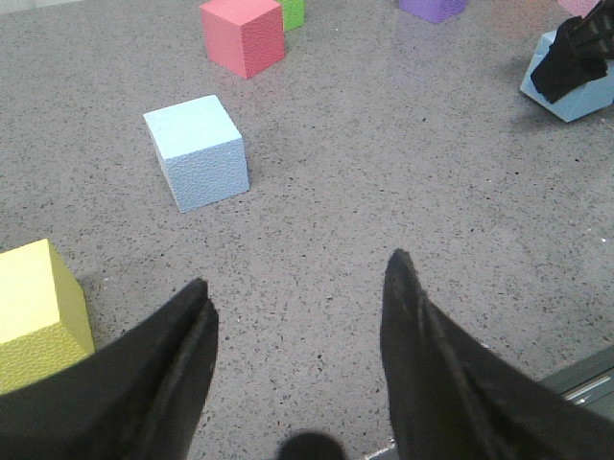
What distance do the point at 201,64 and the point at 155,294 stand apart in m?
0.293

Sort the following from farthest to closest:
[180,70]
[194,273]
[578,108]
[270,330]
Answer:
1. [180,70]
2. [578,108]
3. [194,273]
4. [270,330]

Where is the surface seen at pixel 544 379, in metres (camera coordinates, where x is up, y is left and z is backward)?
(-0.104, -0.144, -0.289)

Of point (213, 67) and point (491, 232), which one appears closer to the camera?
point (491, 232)

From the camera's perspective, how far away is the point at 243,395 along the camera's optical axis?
11.07 inches

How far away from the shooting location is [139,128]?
17.67 inches

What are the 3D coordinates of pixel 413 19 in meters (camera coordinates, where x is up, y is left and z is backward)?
(0.233, -0.131, -0.584)

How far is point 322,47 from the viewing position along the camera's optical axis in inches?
21.37

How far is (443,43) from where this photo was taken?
21.46 inches

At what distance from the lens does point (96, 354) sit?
79mm

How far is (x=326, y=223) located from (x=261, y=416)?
0.150 meters

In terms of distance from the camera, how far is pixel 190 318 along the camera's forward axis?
0.325 feet

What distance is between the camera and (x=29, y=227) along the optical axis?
1.206ft

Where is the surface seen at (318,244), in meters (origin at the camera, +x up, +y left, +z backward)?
(-0.027, -0.008, -0.354)

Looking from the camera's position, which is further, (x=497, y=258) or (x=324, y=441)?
(x=497, y=258)

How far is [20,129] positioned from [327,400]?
0.379m

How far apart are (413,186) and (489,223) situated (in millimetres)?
67

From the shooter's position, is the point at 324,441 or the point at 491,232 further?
the point at 491,232

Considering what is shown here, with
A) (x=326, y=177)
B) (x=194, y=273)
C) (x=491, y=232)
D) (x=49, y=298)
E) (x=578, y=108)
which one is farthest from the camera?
(x=578, y=108)

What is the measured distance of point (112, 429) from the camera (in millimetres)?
65

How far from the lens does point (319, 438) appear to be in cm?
26.5

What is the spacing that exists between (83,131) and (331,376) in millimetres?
326

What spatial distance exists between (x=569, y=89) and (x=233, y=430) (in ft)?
1.239
